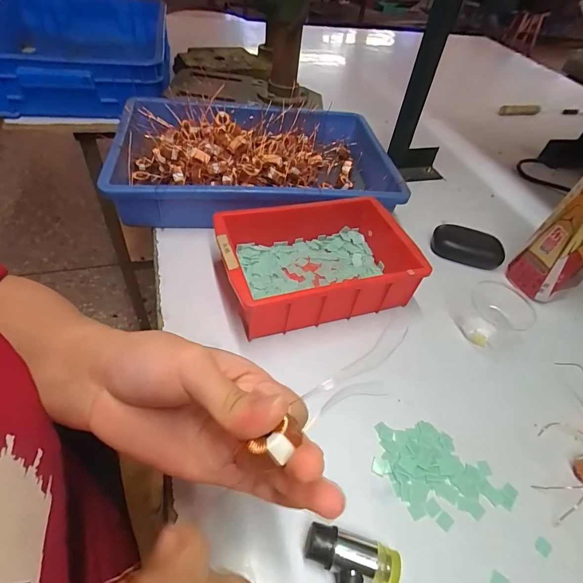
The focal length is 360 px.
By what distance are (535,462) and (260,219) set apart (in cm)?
34.2

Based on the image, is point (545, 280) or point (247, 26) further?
point (247, 26)

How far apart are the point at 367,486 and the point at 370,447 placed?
30 millimetres

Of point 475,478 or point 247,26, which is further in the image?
point 247,26

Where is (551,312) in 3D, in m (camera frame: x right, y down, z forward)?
(0.309, 0.025, 0.428)

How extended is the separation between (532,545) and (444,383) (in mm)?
133

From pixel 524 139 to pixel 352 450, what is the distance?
102.6 centimetres

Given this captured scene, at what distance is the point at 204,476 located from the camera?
0.617 ft

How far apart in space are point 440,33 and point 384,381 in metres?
0.426

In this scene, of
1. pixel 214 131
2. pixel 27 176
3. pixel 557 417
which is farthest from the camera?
pixel 27 176

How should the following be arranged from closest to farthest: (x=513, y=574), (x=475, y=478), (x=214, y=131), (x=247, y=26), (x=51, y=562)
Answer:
(x=51, y=562) < (x=513, y=574) < (x=475, y=478) < (x=214, y=131) < (x=247, y=26)

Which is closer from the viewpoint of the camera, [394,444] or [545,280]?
[394,444]

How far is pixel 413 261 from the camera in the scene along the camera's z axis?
14.71 inches

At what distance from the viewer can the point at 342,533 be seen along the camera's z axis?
0.790 feet

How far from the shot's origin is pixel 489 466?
299 millimetres

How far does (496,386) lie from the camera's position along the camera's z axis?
353 mm

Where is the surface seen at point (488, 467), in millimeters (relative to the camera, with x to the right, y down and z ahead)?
(164, 146, 299)

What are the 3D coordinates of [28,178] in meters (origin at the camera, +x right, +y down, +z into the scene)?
(-1.174, -0.507, 1.611)

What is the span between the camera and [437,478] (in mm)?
285

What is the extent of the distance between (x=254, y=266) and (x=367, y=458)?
0.735 ft

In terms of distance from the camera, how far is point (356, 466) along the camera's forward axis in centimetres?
28.9

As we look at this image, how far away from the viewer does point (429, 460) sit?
0.293 metres

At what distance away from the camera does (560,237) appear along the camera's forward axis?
0.388 m
